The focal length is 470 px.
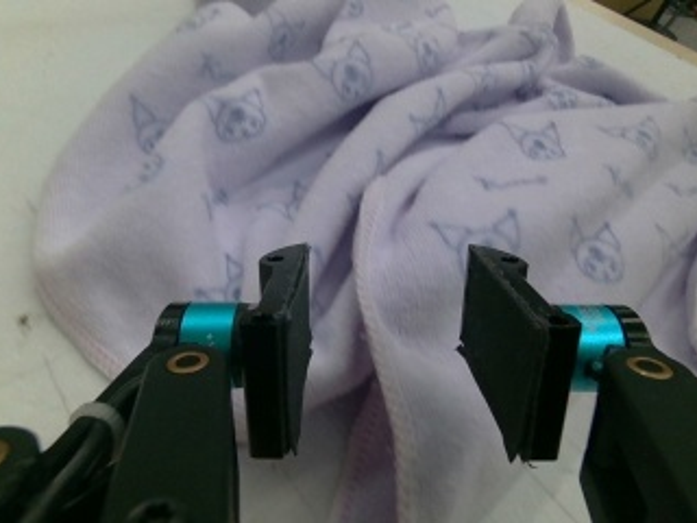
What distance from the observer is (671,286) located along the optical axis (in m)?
0.190

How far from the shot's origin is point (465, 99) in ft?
0.712

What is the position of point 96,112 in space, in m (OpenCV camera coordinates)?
(-0.099, -0.059, 0.184)

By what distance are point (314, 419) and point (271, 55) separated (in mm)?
168

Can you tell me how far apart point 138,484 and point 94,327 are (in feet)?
0.359

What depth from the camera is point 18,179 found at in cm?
18.1

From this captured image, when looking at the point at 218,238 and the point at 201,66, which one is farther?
the point at 201,66

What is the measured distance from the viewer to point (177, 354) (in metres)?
0.072

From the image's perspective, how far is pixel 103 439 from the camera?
0.061 meters

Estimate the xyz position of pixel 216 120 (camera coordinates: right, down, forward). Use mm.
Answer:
(-50, -53, 178)

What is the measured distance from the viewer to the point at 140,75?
0.192 metres

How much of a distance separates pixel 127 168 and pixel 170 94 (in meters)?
0.039

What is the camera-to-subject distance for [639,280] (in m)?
0.174

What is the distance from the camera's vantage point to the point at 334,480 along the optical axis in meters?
0.130

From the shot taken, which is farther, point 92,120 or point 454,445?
point 92,120

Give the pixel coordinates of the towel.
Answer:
(447, 131)

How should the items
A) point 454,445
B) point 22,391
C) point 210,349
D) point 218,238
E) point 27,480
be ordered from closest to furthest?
point 27,480, point 210,349, point 454,445, point 22,391, point 218,238

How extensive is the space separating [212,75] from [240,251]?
0.088 meters
